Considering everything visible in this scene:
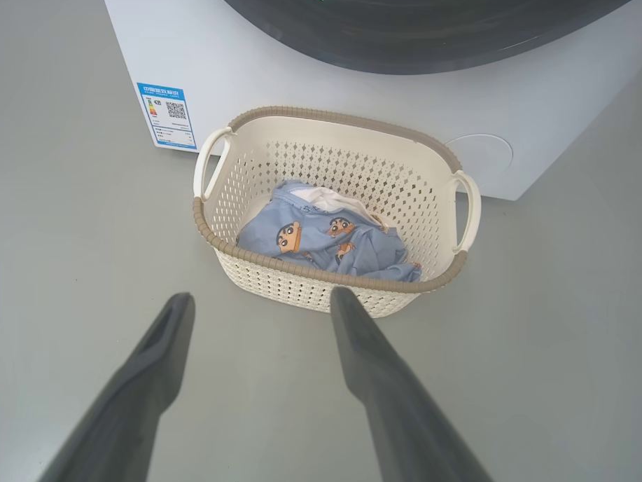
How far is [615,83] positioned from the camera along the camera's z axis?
1.243ft

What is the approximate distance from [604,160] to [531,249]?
0.885ft

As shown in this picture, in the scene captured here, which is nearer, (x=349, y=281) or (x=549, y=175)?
(x=349, y=281)

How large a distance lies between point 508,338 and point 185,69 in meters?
0.507

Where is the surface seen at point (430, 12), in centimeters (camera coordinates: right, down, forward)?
(9.3, -19.3, 30.3)

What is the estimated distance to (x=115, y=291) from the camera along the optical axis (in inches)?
16.25

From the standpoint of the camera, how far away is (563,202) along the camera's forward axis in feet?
1.918

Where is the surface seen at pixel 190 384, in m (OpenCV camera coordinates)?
(-0.145, 0.161, 0.374)

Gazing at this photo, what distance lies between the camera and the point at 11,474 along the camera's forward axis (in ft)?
0.987

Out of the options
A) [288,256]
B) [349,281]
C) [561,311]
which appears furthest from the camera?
[561,311]

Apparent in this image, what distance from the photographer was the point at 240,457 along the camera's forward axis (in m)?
0.348

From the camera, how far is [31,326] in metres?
0.375

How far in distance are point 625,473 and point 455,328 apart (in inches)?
8.69

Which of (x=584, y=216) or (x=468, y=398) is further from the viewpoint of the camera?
(x=584, y=216)

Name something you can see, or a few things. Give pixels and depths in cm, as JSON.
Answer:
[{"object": "round cover", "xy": [479, 155], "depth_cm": 48.2}, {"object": "blue label sticker", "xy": [166, 114], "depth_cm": 45.1}, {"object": "washing machine door", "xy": [420, 40], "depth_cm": 32.0}]

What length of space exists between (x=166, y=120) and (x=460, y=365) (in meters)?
0.490

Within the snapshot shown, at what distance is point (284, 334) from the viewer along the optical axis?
41.8cm

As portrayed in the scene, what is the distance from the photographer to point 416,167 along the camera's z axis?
17.48 inches
